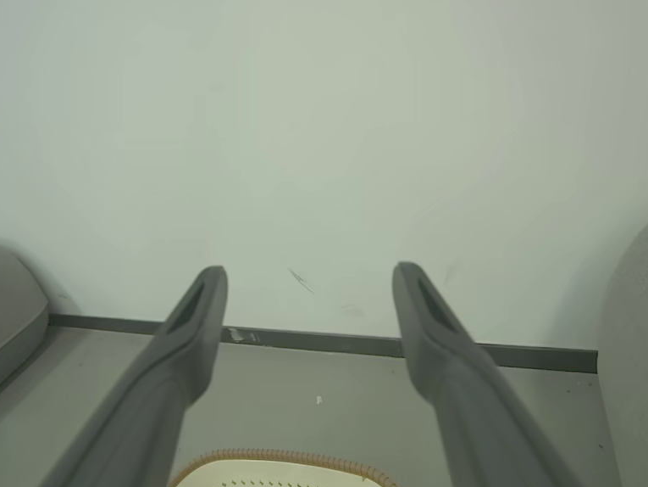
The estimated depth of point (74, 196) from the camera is 0.790 metres.
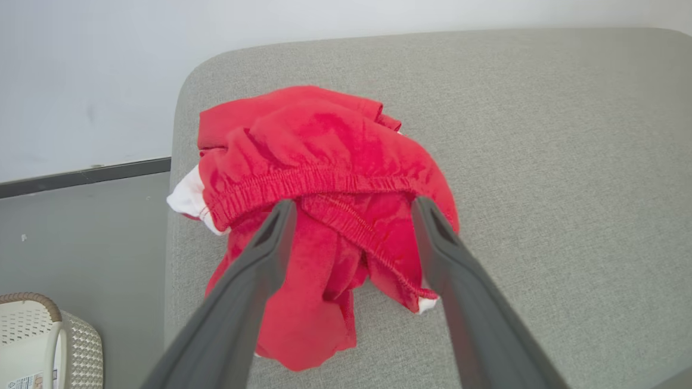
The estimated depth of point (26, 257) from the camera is 0.572 metres.
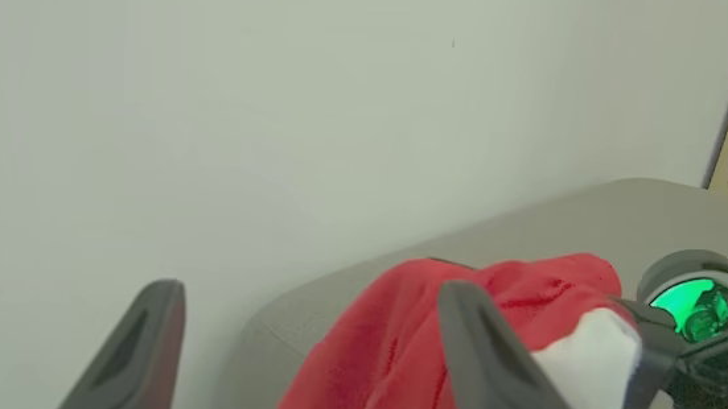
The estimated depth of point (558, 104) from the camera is 1.092 metres.
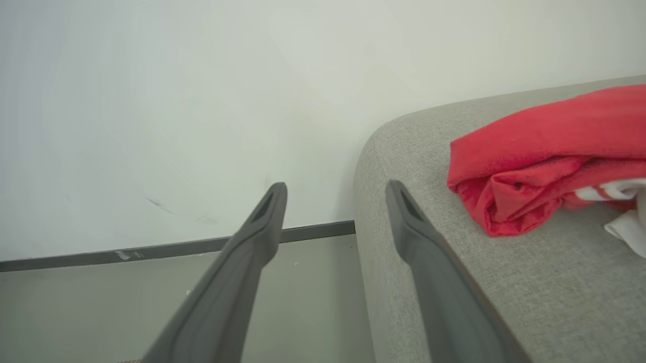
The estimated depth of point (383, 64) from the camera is 0.361 metres.
